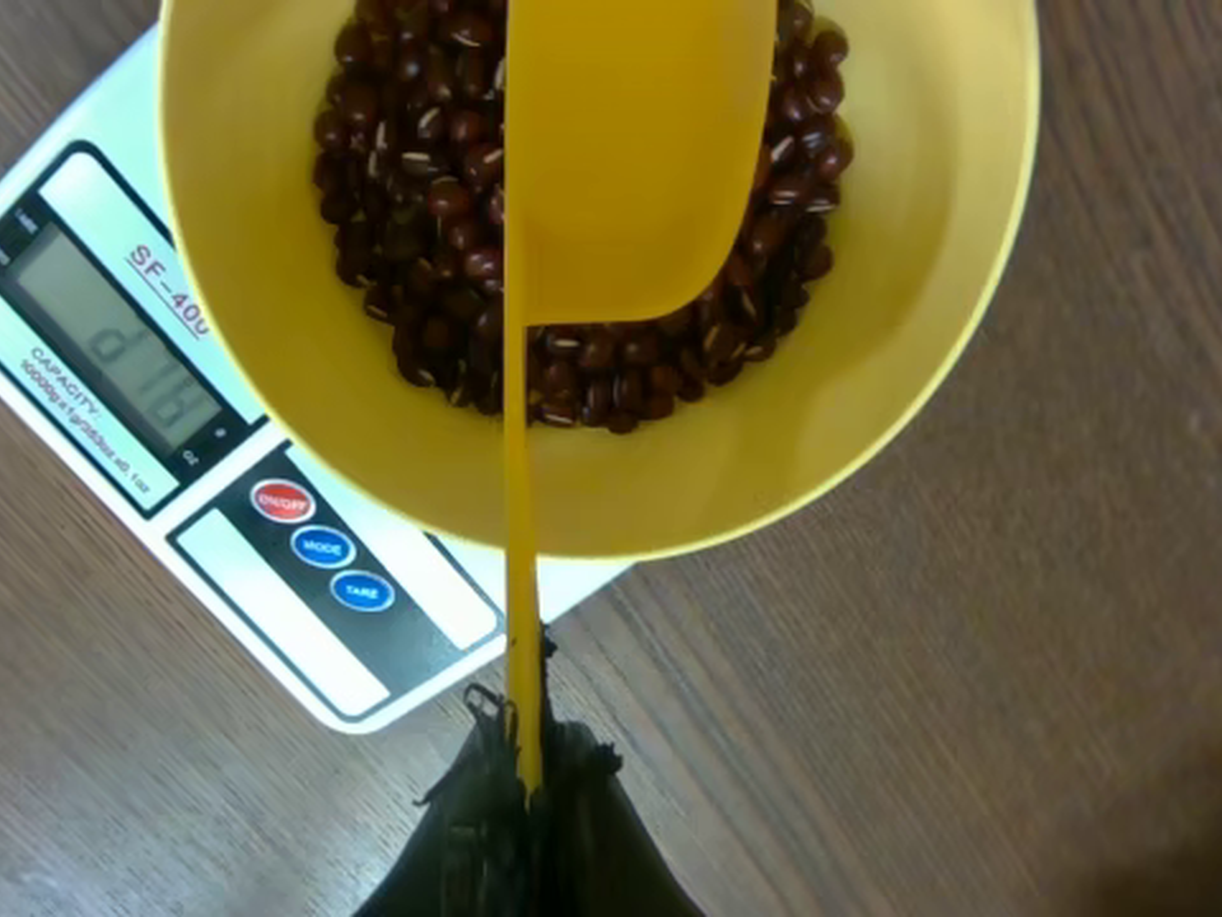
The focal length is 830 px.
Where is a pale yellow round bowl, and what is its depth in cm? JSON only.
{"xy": [660, 492], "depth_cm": 14.3}
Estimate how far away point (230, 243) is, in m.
0.13
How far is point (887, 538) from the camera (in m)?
0.22
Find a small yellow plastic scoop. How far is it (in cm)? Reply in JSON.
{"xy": [637, 92], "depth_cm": 13.5}
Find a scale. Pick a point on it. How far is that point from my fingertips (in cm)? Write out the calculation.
Where the fingertips would meet: at (541, 761), depth: about 9.5 cm
Scale: at (360, 599), depth: about 20.2 cm
Ahead = object depth - fingertip depth = 20.2 - 9.5 = 10.7 cm
Right of the fingertips: about -4.4 cm
Down from the fingertips: about 0.0 cm
Distance = sqrt(ahead^2 + right^2 + down^2) = sqrt(10.7^2 + (-4.4)^2 + 0.0^2) = 11.6 cm
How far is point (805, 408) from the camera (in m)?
0.14
